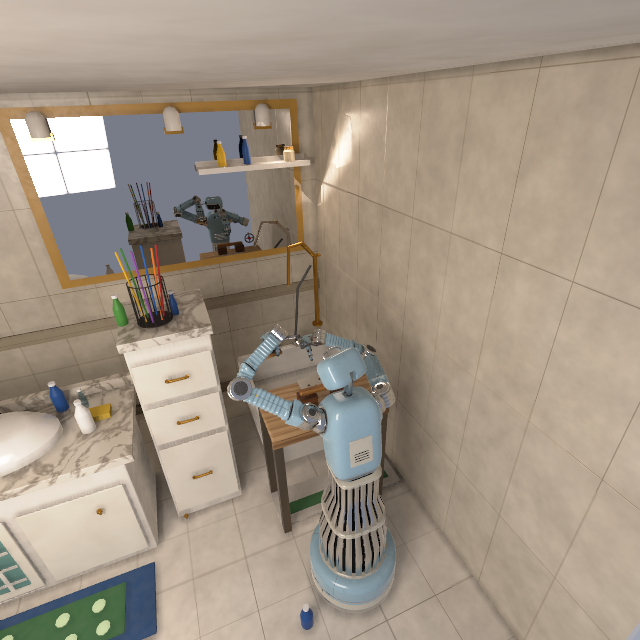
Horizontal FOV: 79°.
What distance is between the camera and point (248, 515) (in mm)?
2512

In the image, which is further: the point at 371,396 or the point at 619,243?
the point at 371,396

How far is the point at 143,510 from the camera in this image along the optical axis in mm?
2181

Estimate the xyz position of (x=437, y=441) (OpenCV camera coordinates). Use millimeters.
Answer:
(670, 693, 2200)

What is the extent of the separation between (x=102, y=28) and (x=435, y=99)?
1440 mm

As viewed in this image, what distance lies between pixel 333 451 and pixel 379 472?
0.874 feet

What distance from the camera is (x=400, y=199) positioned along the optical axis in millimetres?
2036

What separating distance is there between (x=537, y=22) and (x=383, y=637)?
7.989 ft

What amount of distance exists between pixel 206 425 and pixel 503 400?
1.582 meters

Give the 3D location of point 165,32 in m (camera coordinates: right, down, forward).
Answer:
(-0.244, -0.454, 0.609)

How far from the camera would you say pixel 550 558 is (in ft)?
5.183

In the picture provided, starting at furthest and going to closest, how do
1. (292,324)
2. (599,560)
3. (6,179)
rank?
(292,324) > (6,179) > (599,560)

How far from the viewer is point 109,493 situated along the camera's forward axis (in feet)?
6.588

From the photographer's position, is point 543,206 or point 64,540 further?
point 64,540

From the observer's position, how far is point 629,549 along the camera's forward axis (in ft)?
4.101

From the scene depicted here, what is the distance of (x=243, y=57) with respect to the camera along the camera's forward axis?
3.138 ft

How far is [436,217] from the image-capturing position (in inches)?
70.68

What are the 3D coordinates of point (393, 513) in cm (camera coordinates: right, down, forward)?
(47.5, 125.1, 249.2)

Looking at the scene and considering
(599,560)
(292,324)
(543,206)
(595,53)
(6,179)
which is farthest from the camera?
(292,324)

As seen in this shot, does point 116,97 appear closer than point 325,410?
No

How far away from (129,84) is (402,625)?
9.718 ft

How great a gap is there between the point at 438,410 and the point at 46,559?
224.1 cm

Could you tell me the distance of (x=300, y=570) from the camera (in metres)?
2.206
